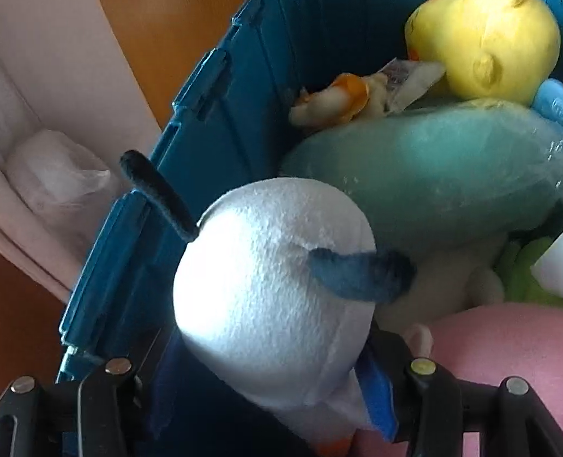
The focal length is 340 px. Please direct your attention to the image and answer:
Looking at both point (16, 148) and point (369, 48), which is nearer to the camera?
point (369, 48)

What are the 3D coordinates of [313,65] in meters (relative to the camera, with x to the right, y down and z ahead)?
(0.043, -0.213, 0.402)

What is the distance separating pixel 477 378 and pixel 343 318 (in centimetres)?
6.8

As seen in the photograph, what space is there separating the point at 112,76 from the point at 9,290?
0.762 m

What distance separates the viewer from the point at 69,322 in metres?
0.089

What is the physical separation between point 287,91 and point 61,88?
0.850 metres

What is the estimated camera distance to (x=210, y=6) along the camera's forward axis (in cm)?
43.2

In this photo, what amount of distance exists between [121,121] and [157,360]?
3.104 ft

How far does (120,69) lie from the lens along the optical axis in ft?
2.337

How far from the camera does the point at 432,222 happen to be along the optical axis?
0.171 m

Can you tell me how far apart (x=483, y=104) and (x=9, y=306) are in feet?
4.110

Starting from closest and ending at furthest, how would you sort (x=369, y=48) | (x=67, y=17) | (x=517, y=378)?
(x=517, y=378)
(x=369, y=48)
(x=67, y=17)

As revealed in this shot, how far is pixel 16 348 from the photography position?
834mm

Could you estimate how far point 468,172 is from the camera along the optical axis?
154mm

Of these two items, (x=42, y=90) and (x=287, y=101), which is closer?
(x=287, y=101)

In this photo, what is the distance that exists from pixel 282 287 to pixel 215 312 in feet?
0.065

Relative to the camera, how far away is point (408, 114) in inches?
7.42

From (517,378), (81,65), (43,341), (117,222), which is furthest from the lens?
(43,341)

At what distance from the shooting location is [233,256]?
0.286ft

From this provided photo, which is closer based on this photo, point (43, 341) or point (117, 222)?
point (117, 222)

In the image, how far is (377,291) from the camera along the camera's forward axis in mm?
69

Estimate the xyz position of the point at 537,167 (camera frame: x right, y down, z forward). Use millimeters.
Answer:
(140, -31, 142)

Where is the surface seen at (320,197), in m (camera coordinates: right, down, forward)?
(0.011, -0.009, 0.094)
